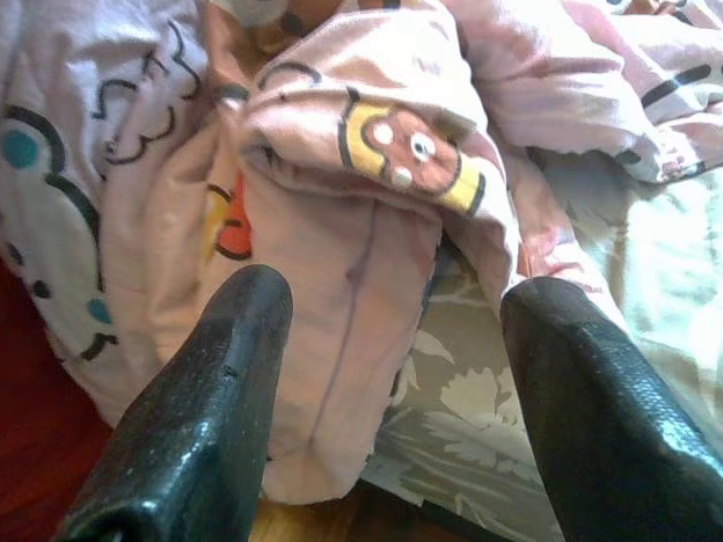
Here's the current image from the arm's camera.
How far back from the lens is the point at (448, 94), in inches? No need to be exact. Write numbers in words. Answer: ten inches
How far back from the lens is the point at (369, 183), in inches? No need to be exact. Write numbers in words. Answer: eleven inches
How far back from the lens is the point at (700, 452), in inches? No need to be exact. Write numbers in words. Answer: two inches
How far back from the lens is the point at (531, 511), in inches? No need to be exact. Write numbers in words. Answer: fourteen inches
How far back from the lens is the point at (175, 160), in inches? No need to be exact. Write numbers in words. Answer: twelve inches
